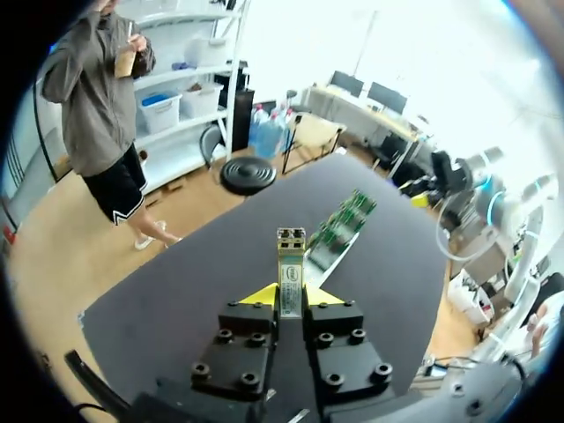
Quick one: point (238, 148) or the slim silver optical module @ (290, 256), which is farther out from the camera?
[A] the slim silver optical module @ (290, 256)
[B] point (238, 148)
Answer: B
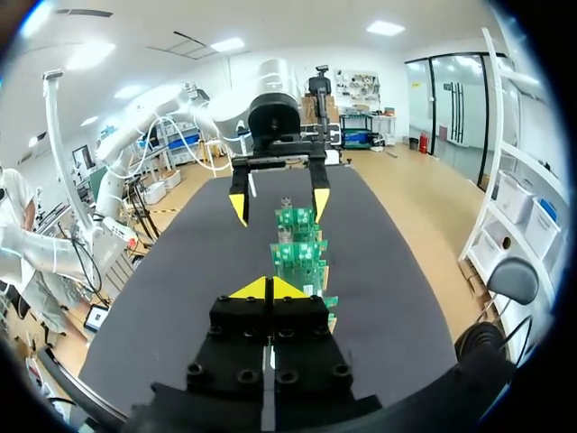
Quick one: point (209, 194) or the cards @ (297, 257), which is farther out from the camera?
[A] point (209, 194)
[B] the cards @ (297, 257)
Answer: A
